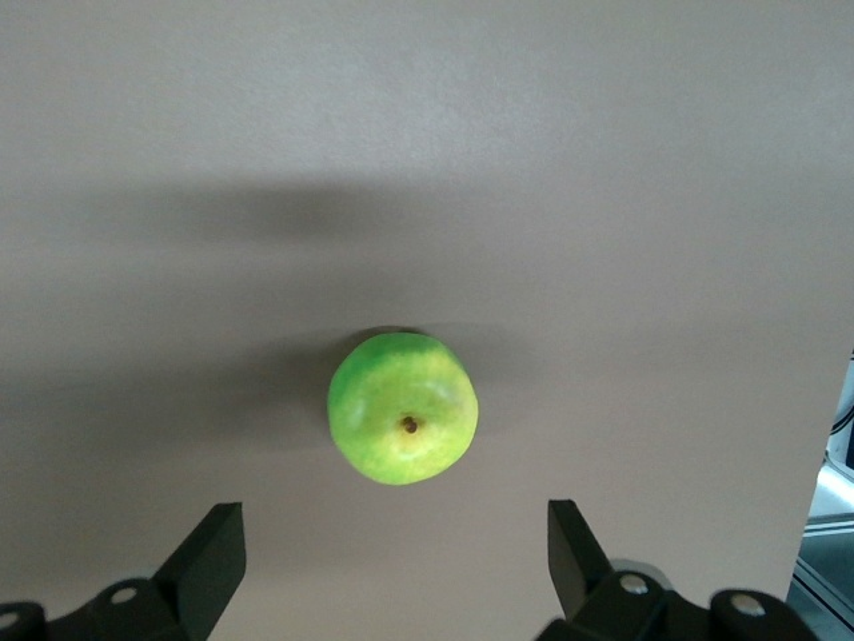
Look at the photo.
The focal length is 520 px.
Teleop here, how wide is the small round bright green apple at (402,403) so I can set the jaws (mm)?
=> Something like 79 mm.
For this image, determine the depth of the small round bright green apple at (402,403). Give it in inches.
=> Roughly 10.2 in from the viewpoint.
